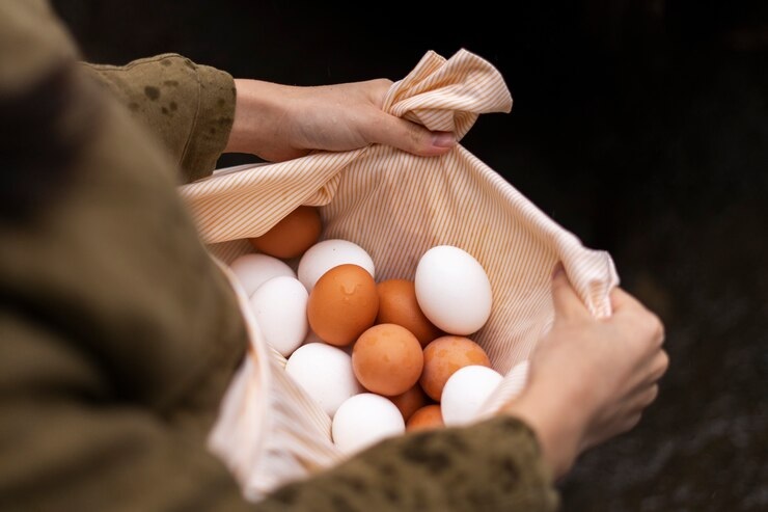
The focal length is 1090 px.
Operator: Please report the distance between the lens and the white egg at (453, 290).
Robot: 63 cm
Operator: how far past the brown egg at (343, 304) is the surface at (542, 69), depth-wise
Robot: 18 cm
Operator: Depth order question: does the surface at (718, 402) come after the surface at (143, 345) going away from the camera? Reply YES or NO.
Robot: YES
